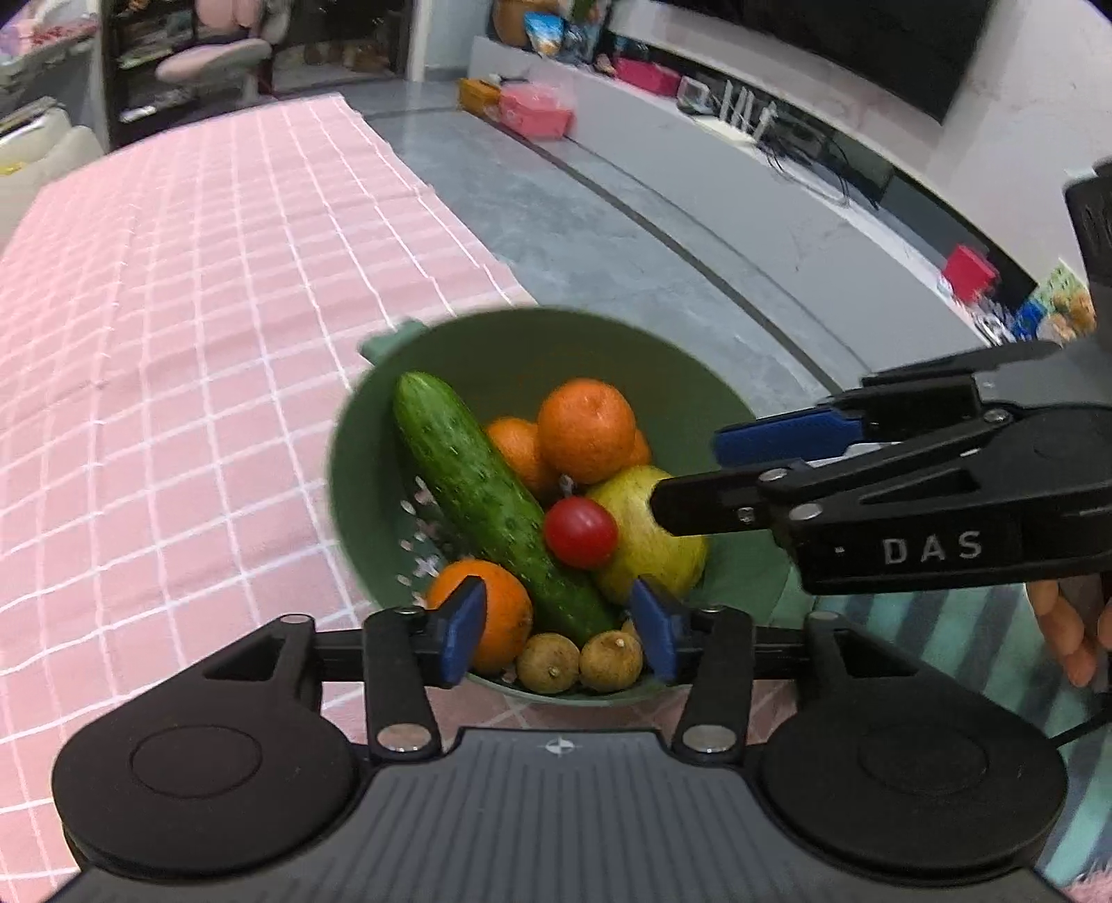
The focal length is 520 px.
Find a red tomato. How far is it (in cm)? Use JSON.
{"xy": [581, 531], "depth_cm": 20.5}
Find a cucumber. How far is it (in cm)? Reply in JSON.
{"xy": [479, 486], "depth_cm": 21.5}
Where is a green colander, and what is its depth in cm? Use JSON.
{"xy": [626, 347], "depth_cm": 26.8}
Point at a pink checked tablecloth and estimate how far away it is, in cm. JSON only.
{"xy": [174, 347], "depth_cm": 29.4}
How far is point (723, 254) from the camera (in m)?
1.37
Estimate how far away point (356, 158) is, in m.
0.52
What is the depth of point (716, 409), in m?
0.25
